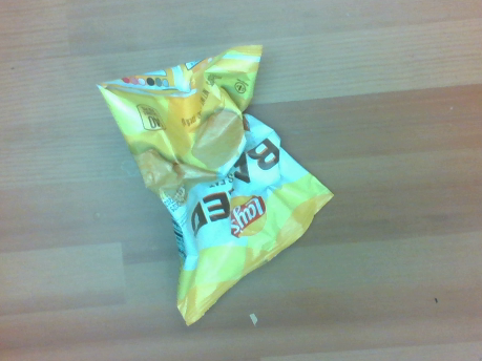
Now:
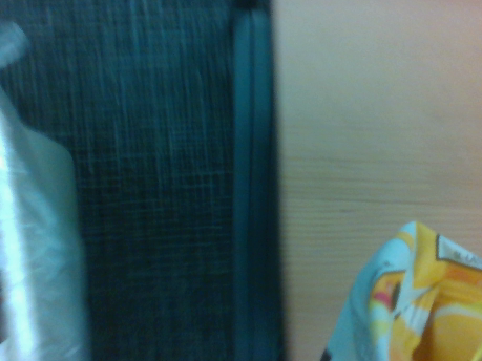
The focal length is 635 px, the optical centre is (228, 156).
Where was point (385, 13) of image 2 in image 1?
out of view
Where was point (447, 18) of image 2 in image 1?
out of view
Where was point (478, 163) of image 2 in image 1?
[98, 43]
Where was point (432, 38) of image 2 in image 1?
out of view
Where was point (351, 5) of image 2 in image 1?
out of view
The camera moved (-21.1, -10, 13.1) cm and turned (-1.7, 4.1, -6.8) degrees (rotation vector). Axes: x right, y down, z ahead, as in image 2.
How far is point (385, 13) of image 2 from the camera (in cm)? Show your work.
In image 1: out of view, so can't triangulate
Depth ~ 26.9 cm
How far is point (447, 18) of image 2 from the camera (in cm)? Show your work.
In image 1: out of view, so can't triangulate
Depth ~ 27.0 cm
